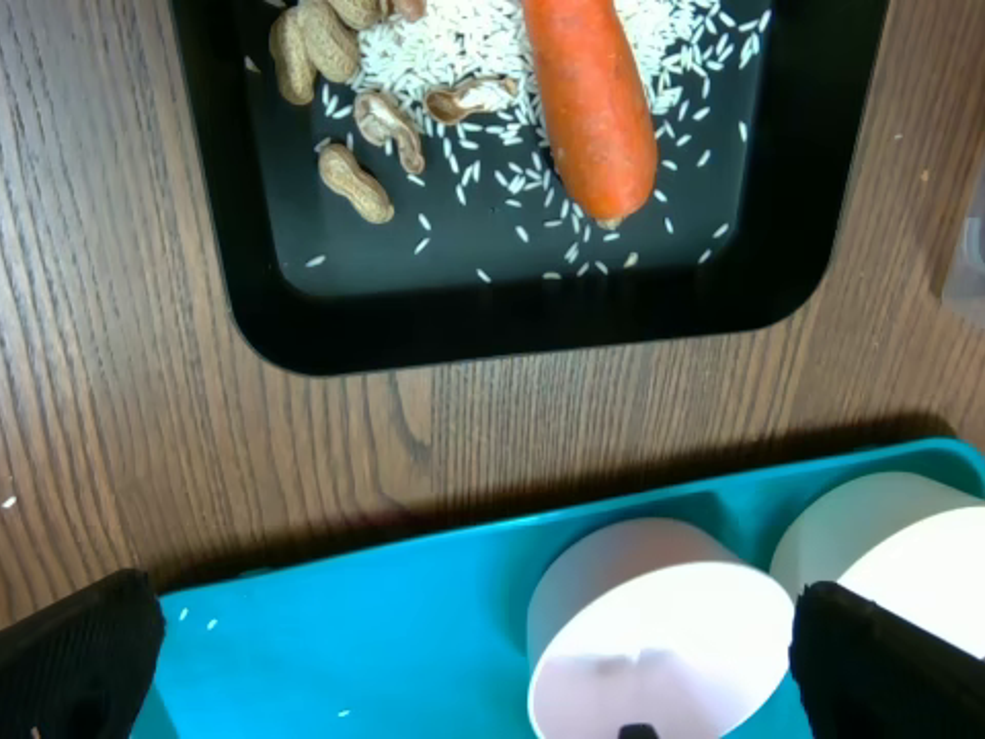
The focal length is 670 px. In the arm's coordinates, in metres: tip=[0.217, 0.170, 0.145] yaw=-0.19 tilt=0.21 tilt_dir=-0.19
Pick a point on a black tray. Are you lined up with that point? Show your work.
Black tray: at (390, 308)
Spot straight below the gripper: (384, 279)
Error right in the picture ≈ 0.002 m
Error up in the picture ≈ -0.009 m
Picture right, in the arm's axes = (cos(yaw), sin(yaw)) = (cos(-0.19), sin(-0.19)) = (0.982, -0.189)
Picture up, in the arm's axes = (-sin(yaw), cos(yaw)) = (0.189, 0.982)
Move = error right * picture right + error up * picture up = 0.002 * (0.982, -0.189) + (-0.009) * (0.189, 0.982) = (0.000, -0.009) m
Target = tip + move = (0.217, 0.170) + (0.000, -0.009) = (0.217, 0.161) m
Length of the move = sqrt(0.000^2 + (-0.009)^2) = 0.009 m
Lined up (within 0.02 m)? 0.009 < 0.02, so yes
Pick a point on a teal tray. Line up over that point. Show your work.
Teal tray: at (364, 643)
Spot straight below the gripper: (384, 279)
Error right in the picture ≈ -0.018 m
Error up in the picture ≈ -0.171 m
Picture right, in the arm's axes = (cos(yaw), sin(yaw)) = (cos(-0.19), sin(-0.19)) = (0.982, -0.189)
Picture up, in the arm's axes = (-sin(yaw), cos(yaw)) = (0.189, 0.982)
Move = error right * picture right + error up * picture up = -0.018 * (0.982, -0.189) + (-0.171) * (0.189, 0.982) = (-0.050, -0.165) m
Target = tip + move = (0.217, 0.170) + (-0.050, -0.165) = (0.167, 0.005) m
Length of the move = sqrt((-0.050)^2 + (-0.165)^2) = 0.172 m
Lined up already (within 0.02 m)? 0.172 >= 0.02, so no
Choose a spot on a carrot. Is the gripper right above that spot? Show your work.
Carrot: at (592, 91)
Spot straight below the gripper: (384, 279)
Error right in the picture ≈ 0.059 m
Error up in the picture ≈ 0.061 m
Picture right, in the arm's axes = (cos(yaw), sin(yaw)) = (cos(-0.19), sin(-0.19)) = (0.982, -0.189)
Picture up, in the arm's axes = (-sin(yaw), cos(yaw)) = (0.189, 0.982)
Move = error right * picture right + error up * picture up = 0.059 * (0.982, -0.189) + 0.061 * (0.189, 0.982) = (0.069, 0.049) m
Target = tip + move = (0.217, 0.170) + (0.069, 0.049) = (0.286, 0.219) m
Length of the move = sqrt(0.069^2 + 0.049^2) = 0.085 m
Lined up (within 0.02 m)? 0.085 >= 0.02, so no
